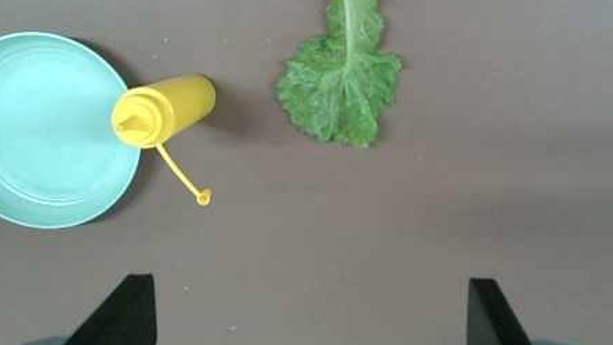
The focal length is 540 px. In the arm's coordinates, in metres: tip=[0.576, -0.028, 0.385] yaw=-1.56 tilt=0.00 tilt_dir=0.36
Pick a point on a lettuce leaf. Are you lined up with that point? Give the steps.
Lettuce leaf: at (337, 86)
Where the gripper would land: (337, 113)
Error right in the image ~ 0.000 m
Error up in the image ~ 0.028 m
Image right, in the arm's axes = (cos(yaw), sin(yaw)) = (cos(-1.56), sin(-1.56)) = (0.011, -1.000)
Image up, in the arm's axes = (-sin(yaw), cos(yaw)) = (1.000, 0.011)
Move = error right * image right + error up * image up = 0.000 * (0.011, -1.000) + 0.028 * (1.000, 0.011) = (0.028, 0.000) m
New position = tip + move = (0.576, -0.028) + (0.028, 0.000) = (0.604, -0.028) m
Length of the move = sqrt(0.028**2 + 0.000**2) = 0.028 m
Lined up (within 0.02 m)? 0.028 >= 0.02, so no
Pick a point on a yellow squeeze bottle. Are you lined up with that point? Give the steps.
Yellow squeeze bottle: at (156, 111)
Where the gripper would land: (337, 113)
Error right in the image ~ -0.132 m
Error up in the image ~ 0.024 m
Image right, in the arm's axes = (cos(yaw), sin(yaw)) = (cos(-1.56), sin(-1.56)) = (0.011, -1.000)
Image up, in the arm's axes = (-sin(yaw), cos(yaw)) = (1.000, 0.011)
Move = error right * image right + error up * image up = -0.132 * (0.011, -1.000) + 0.024 * (1.000, 0.011) = (0.023, 0.132) m
New position = tip + move = (0.576, -0.028) + (0.023, 0.132) = (0.599, 0.104) m
Length of the move = sqrt(0.023**2 + 0.132**2) = 0.134 m
Lined up (within 0.02 m)? 0.134 >= 0.02, so no
